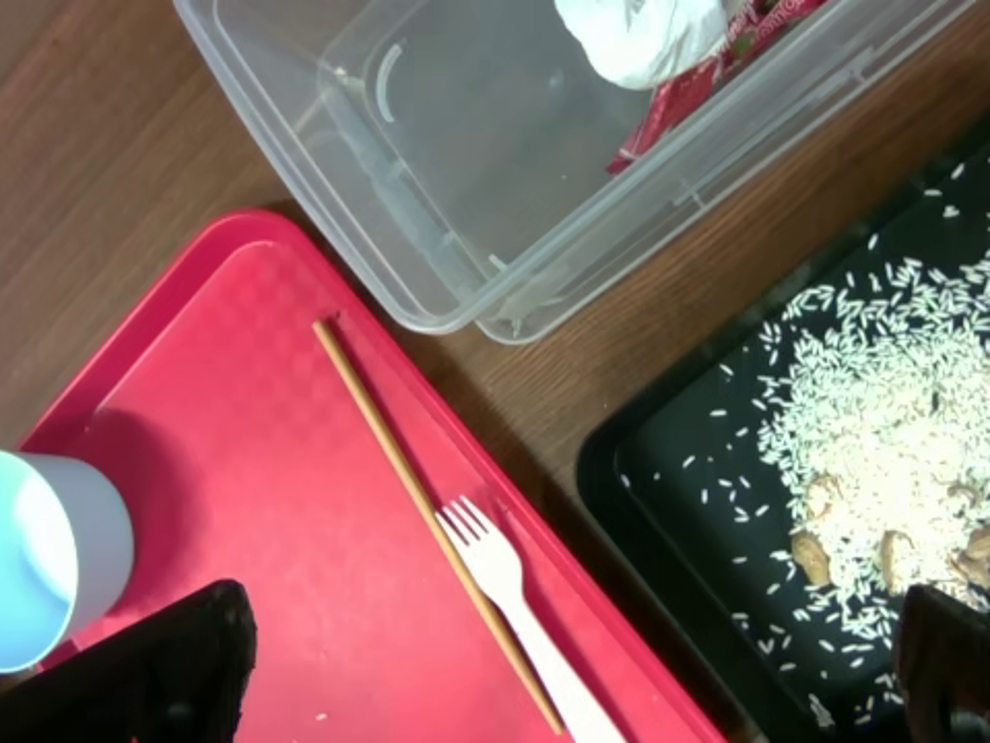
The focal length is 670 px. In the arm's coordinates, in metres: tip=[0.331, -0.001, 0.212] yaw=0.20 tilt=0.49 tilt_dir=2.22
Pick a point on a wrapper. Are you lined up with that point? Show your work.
Wrapper: at (683, 44)
Where the gripper would land: (684, 448)
Error right in the picture: about 0.001 m
Error up in the picture: about 0.173 m
Picture right, in the arm's axes = (cos(yaw), sin(yaw)) = (cos(0.20), sin(0.20)) = (0.980, 0.199)
Picture up, in the arm's axes = (-sin(yaw), cos(yaw)) = (-0.199, 0.980)
Move = error right * picture right + error up * picture up = 0.001 * (0.980, 0.199) + 0.173 * (-0.199, 0.980) = (-0.033, 0.170) m
New position = tip + move = (0.331, -0.001) + (-0.033, 0.170) = (0.298, 0.169) m
Distance to move = sqrt((-0.033)^2 + 0.170^2) = 0.173 m
Lined up (within 0.02 m)? 0.173 >= 0.02, so no
